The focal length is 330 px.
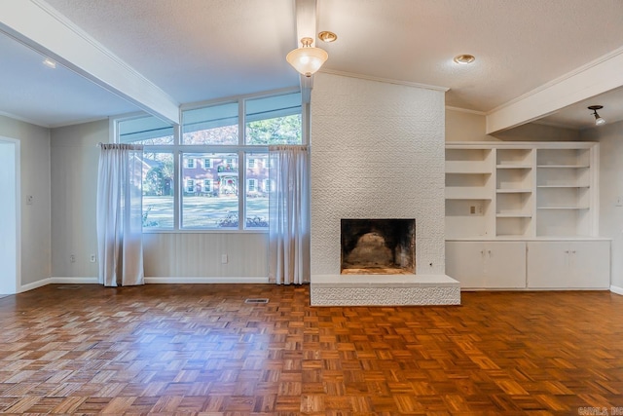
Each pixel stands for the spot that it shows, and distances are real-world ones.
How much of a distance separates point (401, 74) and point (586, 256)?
144 inches

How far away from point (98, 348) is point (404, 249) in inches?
144

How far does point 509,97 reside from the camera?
14.3ft

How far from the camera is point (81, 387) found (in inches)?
88.4

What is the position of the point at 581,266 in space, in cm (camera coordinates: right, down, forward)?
(380, 82, 464)

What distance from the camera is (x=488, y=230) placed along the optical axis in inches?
192

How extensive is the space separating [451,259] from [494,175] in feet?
4.56

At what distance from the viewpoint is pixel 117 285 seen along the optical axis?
499 centimetres

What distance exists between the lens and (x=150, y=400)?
2.09 meters

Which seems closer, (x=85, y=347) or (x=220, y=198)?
(x=85, y=347)

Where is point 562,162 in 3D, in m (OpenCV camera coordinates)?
(3.88, -0.71, 5.10)

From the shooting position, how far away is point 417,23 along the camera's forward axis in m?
2.85

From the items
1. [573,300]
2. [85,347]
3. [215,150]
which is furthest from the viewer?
[215,150]

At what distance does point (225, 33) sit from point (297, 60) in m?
1.07

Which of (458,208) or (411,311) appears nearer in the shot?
(411,311)

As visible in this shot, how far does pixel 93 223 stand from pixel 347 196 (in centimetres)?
399

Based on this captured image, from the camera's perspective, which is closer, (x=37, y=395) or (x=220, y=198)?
(x=37, y=395)

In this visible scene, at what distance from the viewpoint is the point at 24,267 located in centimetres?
472

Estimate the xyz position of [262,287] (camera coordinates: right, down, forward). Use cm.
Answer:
(-73, 119, 492)

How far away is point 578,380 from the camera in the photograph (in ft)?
7.56

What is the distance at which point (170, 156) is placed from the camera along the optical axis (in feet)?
17.3

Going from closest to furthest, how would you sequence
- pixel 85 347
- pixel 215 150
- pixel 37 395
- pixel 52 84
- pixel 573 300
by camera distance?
pixel 37 395 → pixel 85 347 → pixel 52 84 → pixel 573 300 → pixel 215 150

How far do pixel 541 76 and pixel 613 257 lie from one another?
9.57 feet
